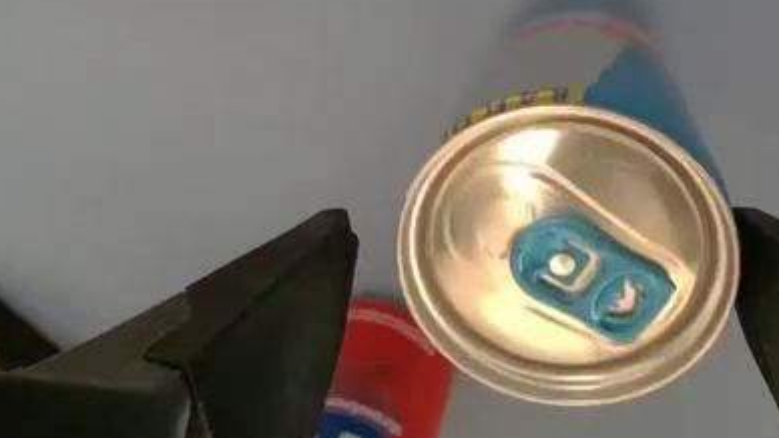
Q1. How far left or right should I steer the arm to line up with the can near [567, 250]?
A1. 0.4 cm to the right

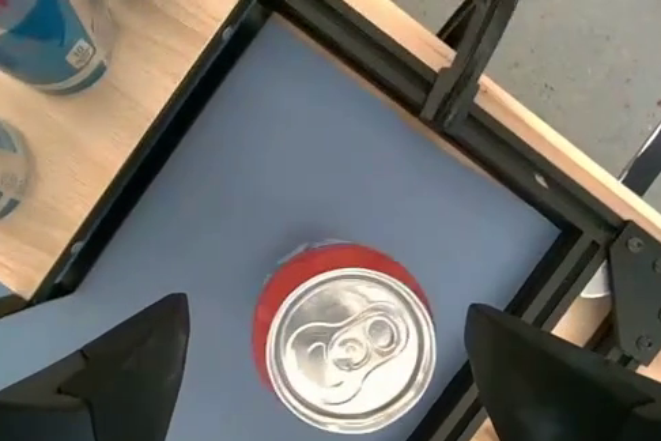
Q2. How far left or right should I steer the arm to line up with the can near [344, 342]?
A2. 0.7 cm to the right

